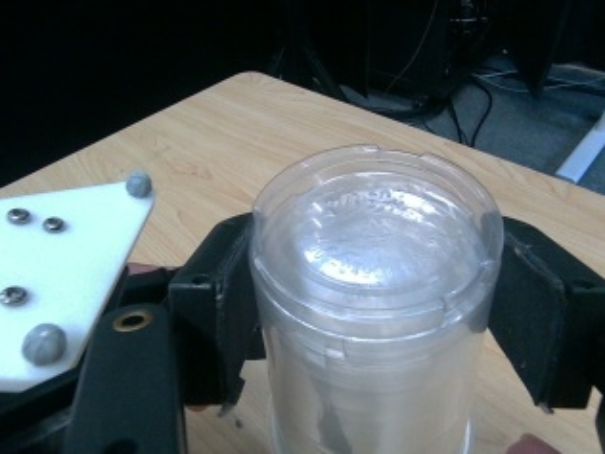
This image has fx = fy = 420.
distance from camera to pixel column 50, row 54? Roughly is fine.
That's 39 in.
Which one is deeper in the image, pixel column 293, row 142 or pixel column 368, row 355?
I'd go with pixel column 293, row 142.
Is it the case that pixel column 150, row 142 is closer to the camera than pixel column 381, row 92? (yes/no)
yes
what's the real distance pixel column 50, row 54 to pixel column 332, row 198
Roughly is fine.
About 45 in apart.
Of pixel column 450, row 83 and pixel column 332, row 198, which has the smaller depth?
Pixel column 332, row 198 is the nearer one.
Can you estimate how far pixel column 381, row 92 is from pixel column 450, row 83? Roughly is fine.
11 in or so.
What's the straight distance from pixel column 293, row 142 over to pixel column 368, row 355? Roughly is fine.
The distance is about 15 in.
